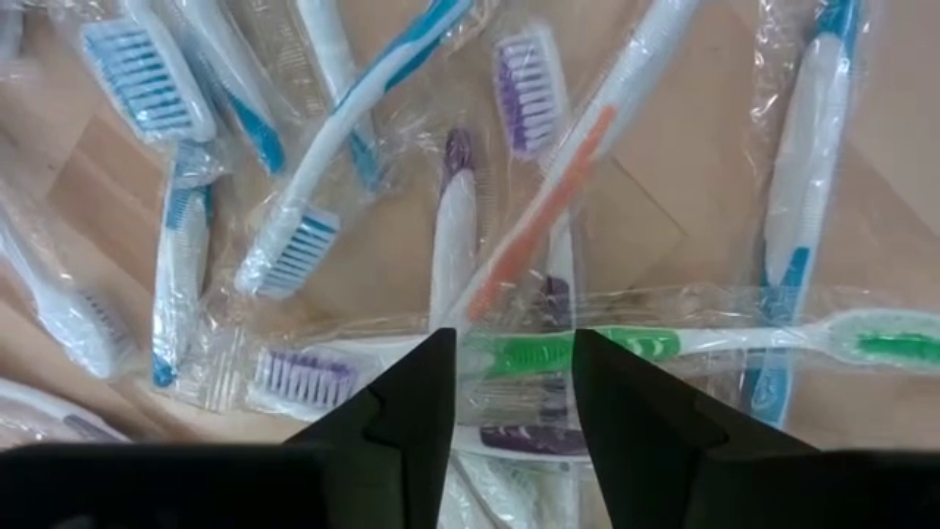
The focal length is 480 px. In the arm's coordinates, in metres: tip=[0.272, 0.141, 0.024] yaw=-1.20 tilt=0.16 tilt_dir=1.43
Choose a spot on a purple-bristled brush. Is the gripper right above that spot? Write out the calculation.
Purple-bristled brush: at (526, 75)
Going straight down, the gripper lands at: (521, 309)
Error right in the image: about -0.001 m
Error up in the image: about 0.061 m
Image right, in the arm's axes = (cos(yaw), sin(yaw)) = (cos(-1.20), sin(-1.20)) = (0.362, -0.932)
Image up, in the arm's axes = (-sin(yaw), cos(yaw)) = (0.932, 0.362)
Move = error right * image right + error up * image up = -0.001 * (0.362, -0.932) + 0.061 * (0.932, 0.362) = (0.056, 0.023) m
Goal = tip + move = (0.272, 0.141) + (0.056, 0.023) = (0.328, 0.164) m
Distance to move = sqrt(0.056^2 + 0.023^2) = 0.061 m
Lined up (within 0.02 m)? 0.061 >= 0.02, so no
